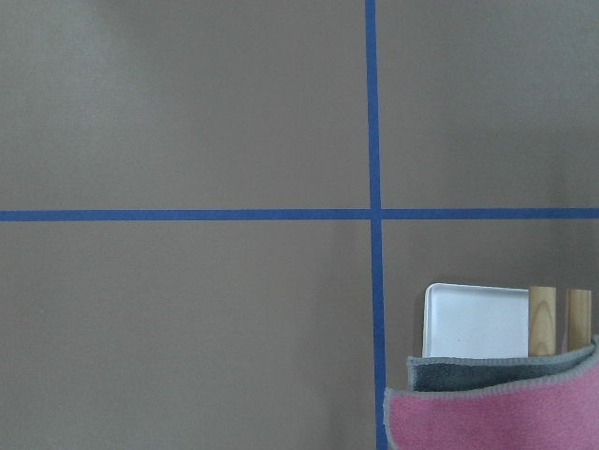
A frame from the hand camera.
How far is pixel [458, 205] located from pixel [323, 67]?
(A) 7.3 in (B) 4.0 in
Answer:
(A) 7.3 in
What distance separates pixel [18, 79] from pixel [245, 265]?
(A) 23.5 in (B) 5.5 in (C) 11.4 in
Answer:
(C) 11.4 in
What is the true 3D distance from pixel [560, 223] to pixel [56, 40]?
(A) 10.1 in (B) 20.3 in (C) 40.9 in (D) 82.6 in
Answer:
(B) 20.3 in
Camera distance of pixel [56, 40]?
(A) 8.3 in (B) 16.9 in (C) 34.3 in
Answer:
(B) 16.9 in
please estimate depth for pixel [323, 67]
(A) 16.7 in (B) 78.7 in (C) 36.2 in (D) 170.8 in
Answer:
(A) 16.7 in
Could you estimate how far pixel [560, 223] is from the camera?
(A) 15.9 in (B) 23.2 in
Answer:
(A) 15.9 in
